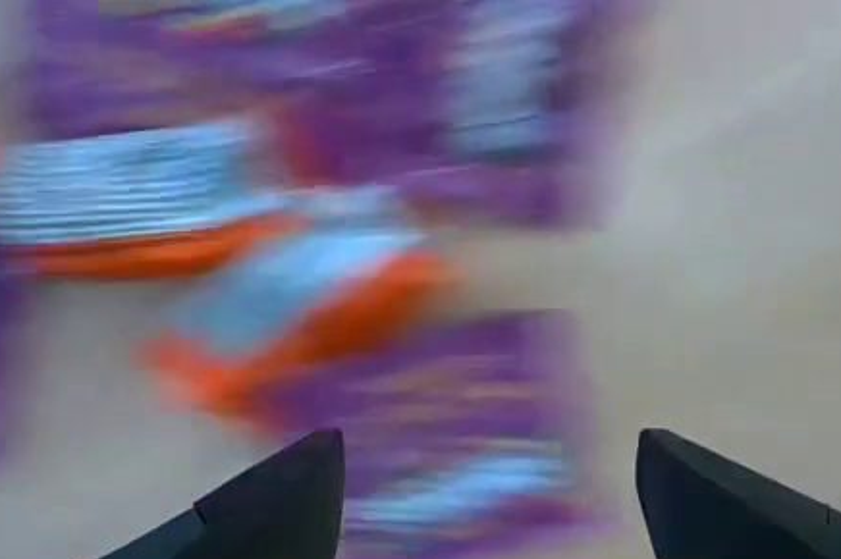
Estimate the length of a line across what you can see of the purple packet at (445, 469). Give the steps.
Real size ≈ 7.2 cm
Opposite edges: (406, 338), (472, 556)
Apparent size = √((472 - 406)² + (556 - 338)²) = 228 px
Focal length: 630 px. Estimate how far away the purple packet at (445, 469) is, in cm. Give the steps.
Distance from the camera = focal length · real size / apparent size = 630 · 7.2 / 228 = 19.9 cm
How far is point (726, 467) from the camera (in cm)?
8.8
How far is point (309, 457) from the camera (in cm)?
9.1
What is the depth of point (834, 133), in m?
0.189
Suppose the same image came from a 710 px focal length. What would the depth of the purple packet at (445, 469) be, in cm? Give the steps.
Distance from the camera = focal length · real size / apparent size = 710 · 7.2 / 228 = 22.4 cm
